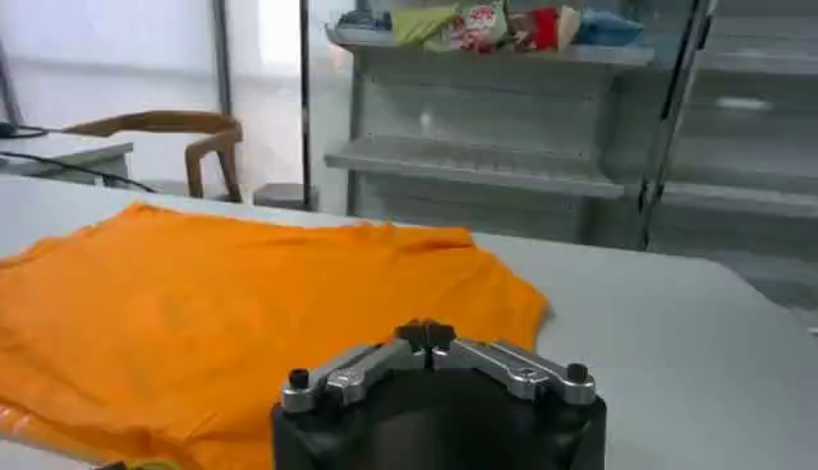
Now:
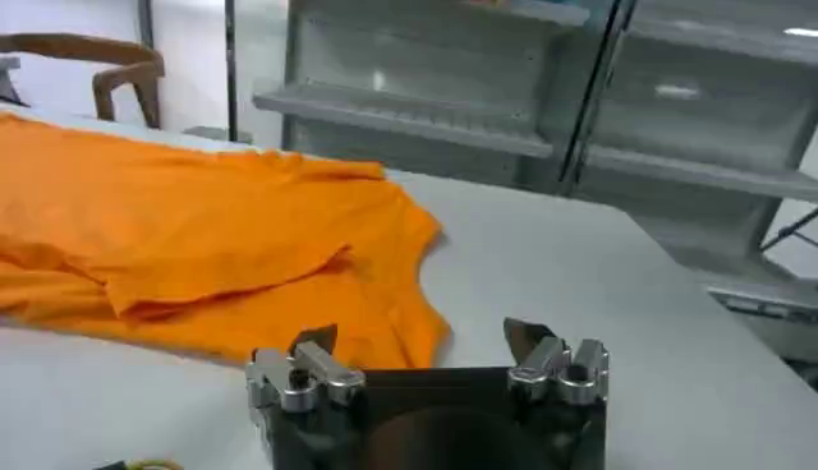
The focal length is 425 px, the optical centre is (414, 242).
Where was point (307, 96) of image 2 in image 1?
[372, 151]
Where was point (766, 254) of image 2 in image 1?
out of view
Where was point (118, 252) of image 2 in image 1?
[261, 345]
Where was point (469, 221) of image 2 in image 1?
[569, 290]
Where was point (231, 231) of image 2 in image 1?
[352, 316]
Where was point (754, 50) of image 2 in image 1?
out of view
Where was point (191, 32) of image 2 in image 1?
[263, 99]
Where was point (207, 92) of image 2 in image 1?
[278, 151]
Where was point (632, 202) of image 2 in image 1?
[712, 237]
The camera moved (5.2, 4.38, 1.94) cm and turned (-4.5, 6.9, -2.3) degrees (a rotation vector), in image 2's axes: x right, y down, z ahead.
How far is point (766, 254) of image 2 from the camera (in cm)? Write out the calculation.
Match in image 1: out of view, so can't triangulate
Depth ≈ 161.6 cm
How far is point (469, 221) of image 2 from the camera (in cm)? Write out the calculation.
Match in image 1: (569, 290)
Lens distortion: small
Corrected for the turn = (569, 290) rotated by (4.5, -6.9, 2.3) degrees = (511, 260)
Shift in x = 511 - 469 = 42 px
Pixels from centre = 511 - 414 = 97 px
Depth = (focal length × move right - pixels from centre × move ahead) / shift = (425 × 5.2 - 97 × 1.94) / 42 = (2210 - 188.18) / 42 = 2021.82 / 42 = 48.1 cm
